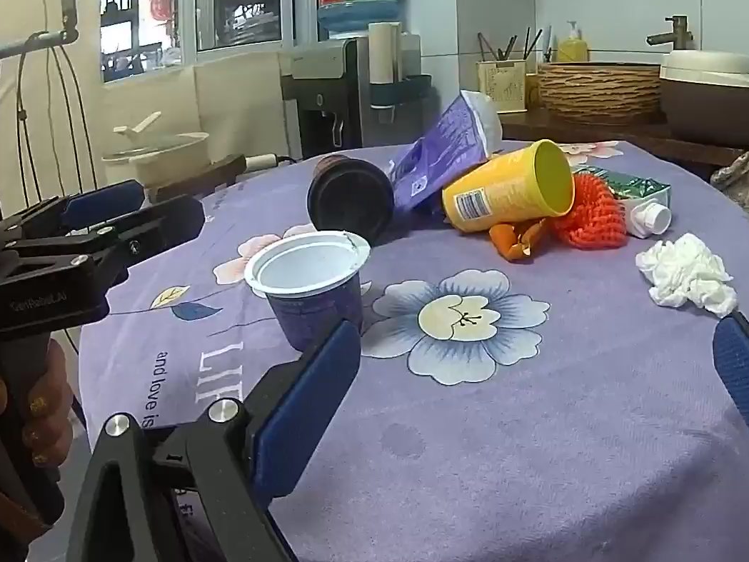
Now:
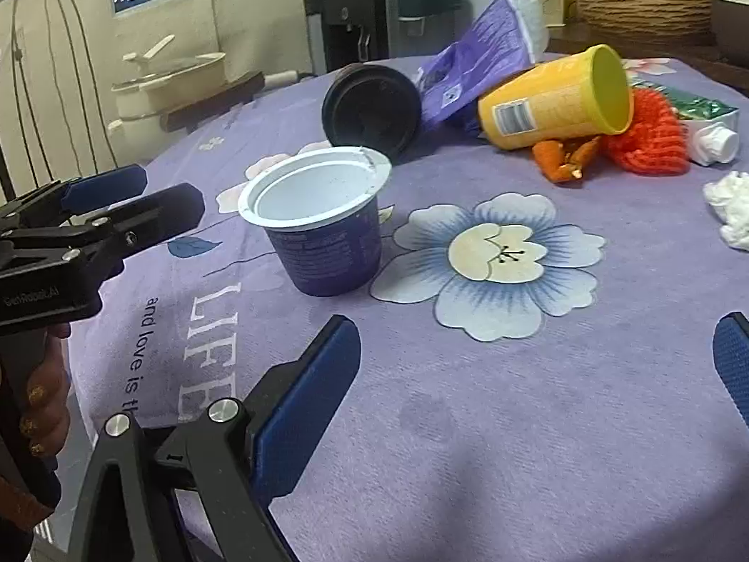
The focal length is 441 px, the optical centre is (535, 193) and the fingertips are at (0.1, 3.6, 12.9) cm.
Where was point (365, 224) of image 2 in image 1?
[350, 295]
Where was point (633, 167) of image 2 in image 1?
[576, 243]
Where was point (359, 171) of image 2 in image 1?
[343, 251]
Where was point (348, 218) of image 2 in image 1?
[336, 289]
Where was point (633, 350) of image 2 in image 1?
[567, 389]
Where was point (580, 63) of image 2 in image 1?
[526, 156]
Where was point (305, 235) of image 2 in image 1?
[301, 301]
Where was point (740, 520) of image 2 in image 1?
[674, 528]
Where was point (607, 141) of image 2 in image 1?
[553, 222]
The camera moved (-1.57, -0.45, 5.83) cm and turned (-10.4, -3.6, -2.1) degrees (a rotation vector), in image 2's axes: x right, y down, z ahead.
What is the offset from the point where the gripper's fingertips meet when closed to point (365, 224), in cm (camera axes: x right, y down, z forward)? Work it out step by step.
Match in image 1: (350, 295)
Lens distortion: too large to triangulate
Depth ≈ 22.8 cm
Right of the camera ≈ -9.3 cm
Down from the camera ≈ 1.7 cm
Offset = (right, down, depth) - fingertips = (-9.3, 1.7, 22.8) - (0.1, 3.6, 12.9) = (-9.4, -1.9, 9.9) cm
Between the fingers? no
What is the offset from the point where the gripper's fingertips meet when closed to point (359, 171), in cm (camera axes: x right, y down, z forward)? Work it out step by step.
Match in image 1: (343, 251)
Lens distortion: too large to triangulate
Depth ≈ 26.2 cm
Right of the camera ≈ -11.1 cm
Down from the camera ≈ -1.4 cm
Offset = (right, down, depth) - fingertips = (-11.1, -1.4, 26.2) - (0.1, 3.6, 12.9) = (-11.2, -5.0, 13.3) cm
Between the fingers? no
